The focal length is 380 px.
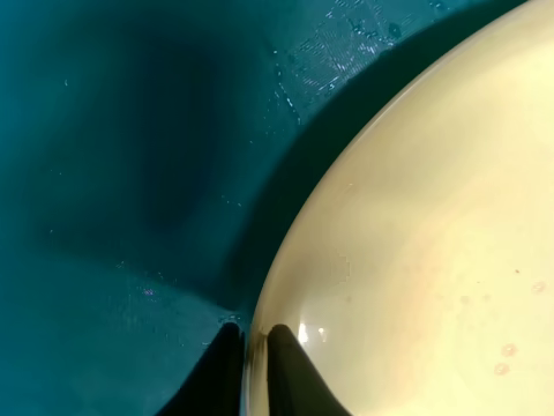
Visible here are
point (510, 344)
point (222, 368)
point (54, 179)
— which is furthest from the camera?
point (510, 344)

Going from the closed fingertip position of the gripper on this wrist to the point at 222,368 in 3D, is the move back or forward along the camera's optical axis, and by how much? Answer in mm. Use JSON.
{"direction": "back", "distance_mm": 26}

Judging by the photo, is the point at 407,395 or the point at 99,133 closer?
the point at 99,133

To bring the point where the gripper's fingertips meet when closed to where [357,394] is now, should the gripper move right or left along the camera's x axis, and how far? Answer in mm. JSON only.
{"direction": "right", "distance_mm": 31}

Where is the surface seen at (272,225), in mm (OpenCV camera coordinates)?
(-1, 5, 98)

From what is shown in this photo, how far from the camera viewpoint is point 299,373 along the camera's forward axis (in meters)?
0.067

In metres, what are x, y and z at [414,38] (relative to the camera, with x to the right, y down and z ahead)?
(0.032, -0.039, 0.088)

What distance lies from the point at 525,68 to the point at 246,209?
7.4 centimetres

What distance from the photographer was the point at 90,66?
82mm

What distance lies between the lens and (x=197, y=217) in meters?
0.096

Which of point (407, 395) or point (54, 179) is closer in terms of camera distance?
point (54, 179)

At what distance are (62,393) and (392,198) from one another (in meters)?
0.113

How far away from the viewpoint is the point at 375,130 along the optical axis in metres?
0.091

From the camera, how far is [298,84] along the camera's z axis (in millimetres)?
89

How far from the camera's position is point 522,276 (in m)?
0.109

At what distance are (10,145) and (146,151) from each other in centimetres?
3.2

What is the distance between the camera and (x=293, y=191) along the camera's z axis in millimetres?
96

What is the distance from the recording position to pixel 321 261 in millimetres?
100

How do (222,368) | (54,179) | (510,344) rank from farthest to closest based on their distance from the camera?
(510,344) → (54,179) → (222,368)

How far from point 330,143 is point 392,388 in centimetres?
7.8

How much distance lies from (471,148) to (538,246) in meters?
0.037

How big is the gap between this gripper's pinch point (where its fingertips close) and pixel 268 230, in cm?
2.9

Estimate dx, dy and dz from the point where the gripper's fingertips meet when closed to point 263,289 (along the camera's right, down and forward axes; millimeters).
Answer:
(3, -12, 8)

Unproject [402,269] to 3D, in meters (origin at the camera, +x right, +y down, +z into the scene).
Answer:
(0.034, 0.017, 0.103)

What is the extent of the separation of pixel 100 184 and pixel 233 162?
0.034m

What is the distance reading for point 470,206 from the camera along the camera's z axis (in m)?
0.099
